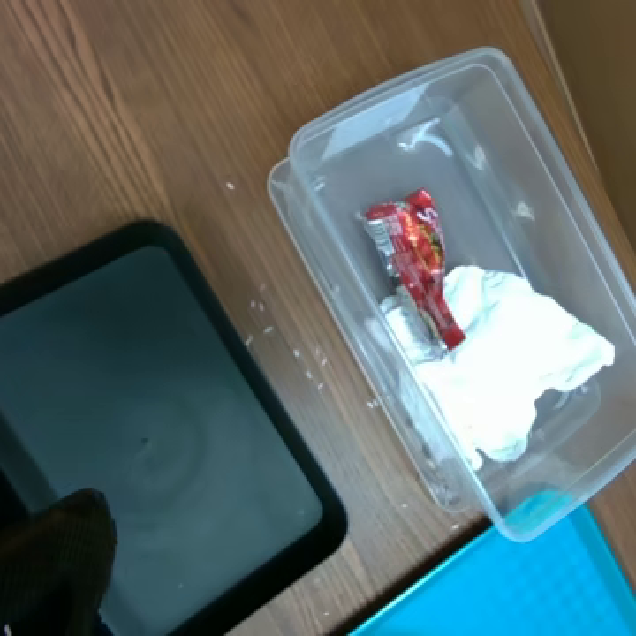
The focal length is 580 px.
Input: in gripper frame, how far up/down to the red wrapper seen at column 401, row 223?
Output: 6.2 centimeters down.
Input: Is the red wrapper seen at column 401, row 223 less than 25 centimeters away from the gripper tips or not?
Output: No.
